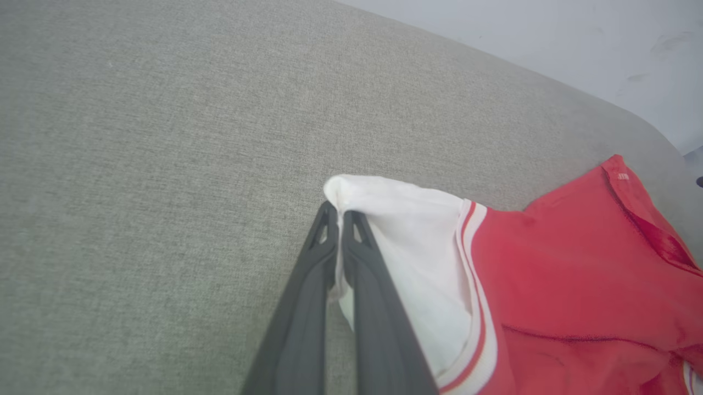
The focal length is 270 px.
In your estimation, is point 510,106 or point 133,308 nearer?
point 133,308

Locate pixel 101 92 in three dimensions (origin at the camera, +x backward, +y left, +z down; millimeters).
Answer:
(-177, 170, -66)

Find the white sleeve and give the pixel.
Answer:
(406,231)

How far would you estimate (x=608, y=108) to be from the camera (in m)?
0.422

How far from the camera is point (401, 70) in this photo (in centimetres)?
29.4

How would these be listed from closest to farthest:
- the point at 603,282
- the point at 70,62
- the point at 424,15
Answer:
the point at 70,62 → the point at 603,282 → the point at 424,15

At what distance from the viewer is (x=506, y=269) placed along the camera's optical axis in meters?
0.186

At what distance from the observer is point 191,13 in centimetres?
25.3

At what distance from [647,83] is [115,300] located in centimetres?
104.4

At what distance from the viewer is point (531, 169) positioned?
263 mm

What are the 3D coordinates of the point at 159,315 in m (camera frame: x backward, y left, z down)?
(-0.129, 0.093, 0.062)

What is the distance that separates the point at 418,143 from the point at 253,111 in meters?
0.138

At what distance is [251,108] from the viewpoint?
0.671 ft

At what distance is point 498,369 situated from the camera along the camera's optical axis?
0.144m

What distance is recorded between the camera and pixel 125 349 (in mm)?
119

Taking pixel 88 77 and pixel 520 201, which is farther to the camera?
pixel 520 201

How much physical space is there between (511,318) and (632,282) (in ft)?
0.471

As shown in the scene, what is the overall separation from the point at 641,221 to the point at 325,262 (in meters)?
0.362
